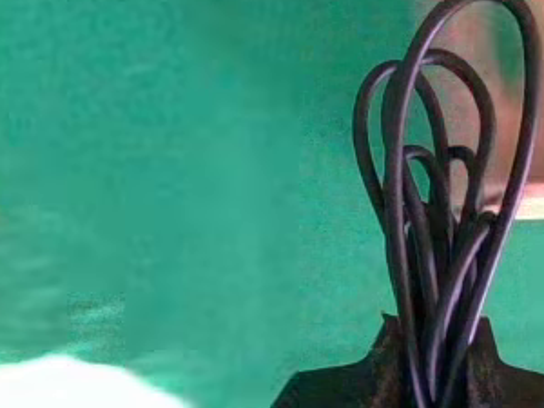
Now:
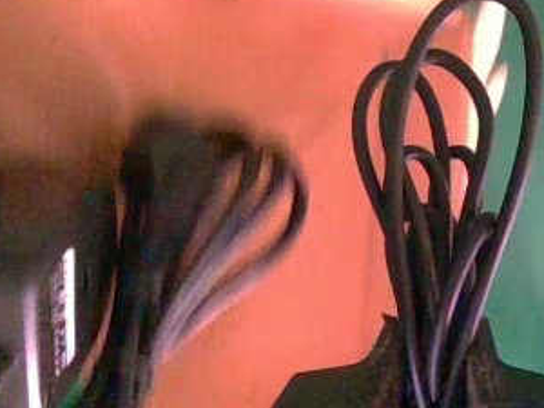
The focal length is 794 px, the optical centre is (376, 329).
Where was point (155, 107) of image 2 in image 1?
out of view
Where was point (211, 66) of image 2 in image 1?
out of view
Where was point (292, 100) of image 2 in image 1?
out of view
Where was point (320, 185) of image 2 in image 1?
out of view
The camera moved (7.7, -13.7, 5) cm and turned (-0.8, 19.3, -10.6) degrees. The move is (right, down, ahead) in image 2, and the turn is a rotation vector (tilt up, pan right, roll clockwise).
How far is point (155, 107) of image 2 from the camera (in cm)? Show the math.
Same point in image 1: out of view, so can't triangulate
Depth: about 28.1 cm
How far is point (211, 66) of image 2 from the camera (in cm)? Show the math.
Same point in image 1: out of view, so can't triangulate
Depth: about 29.4 cm
